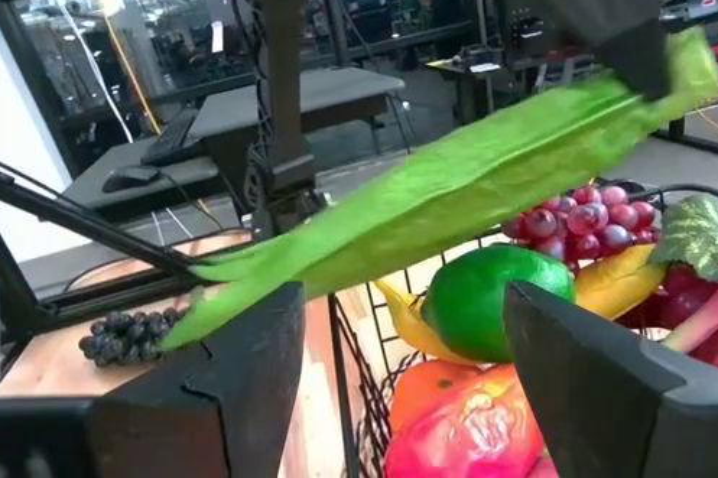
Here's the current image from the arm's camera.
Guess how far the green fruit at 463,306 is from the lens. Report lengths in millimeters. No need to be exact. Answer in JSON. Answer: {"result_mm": 245}
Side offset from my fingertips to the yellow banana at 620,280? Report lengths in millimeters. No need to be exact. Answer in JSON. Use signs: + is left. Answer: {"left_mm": -140}
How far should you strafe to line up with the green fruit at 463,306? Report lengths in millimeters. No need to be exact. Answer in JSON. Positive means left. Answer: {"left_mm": -40}
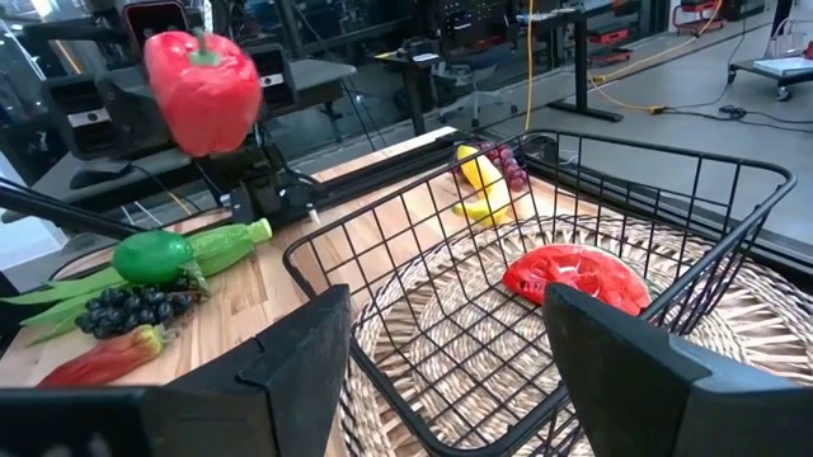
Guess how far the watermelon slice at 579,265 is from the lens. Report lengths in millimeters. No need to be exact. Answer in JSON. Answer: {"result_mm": 363}
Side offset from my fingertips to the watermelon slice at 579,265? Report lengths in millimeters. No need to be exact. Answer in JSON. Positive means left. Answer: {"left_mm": -135}
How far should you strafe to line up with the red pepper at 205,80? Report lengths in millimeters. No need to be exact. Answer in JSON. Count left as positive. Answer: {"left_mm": 145}
